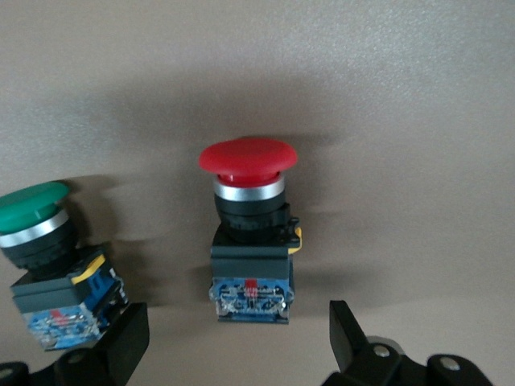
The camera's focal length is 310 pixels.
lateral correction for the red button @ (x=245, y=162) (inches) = 0.2 to the right
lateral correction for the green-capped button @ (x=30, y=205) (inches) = 3.5 to the left
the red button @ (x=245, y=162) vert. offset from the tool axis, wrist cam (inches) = 3.0 up
